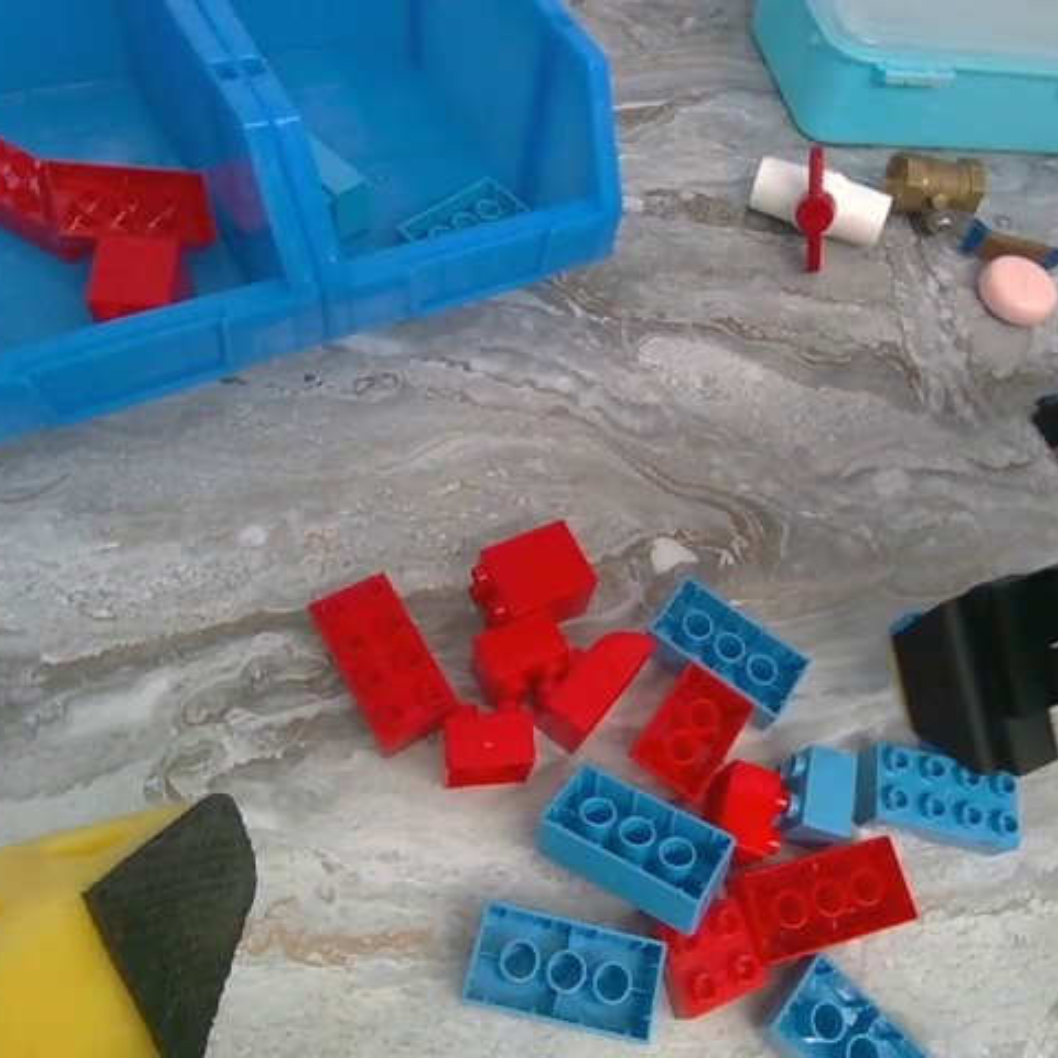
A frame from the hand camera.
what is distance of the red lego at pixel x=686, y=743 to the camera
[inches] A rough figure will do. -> Around 13in
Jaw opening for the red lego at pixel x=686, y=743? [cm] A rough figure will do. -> Around 3cm
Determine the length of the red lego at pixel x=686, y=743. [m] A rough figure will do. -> Around 0.05m
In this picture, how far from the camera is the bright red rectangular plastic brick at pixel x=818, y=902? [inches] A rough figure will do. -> Around 13in
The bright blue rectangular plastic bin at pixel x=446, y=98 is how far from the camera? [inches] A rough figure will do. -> Around 20in
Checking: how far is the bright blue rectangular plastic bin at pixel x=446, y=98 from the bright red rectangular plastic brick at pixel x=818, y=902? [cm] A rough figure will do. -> Around 47cm
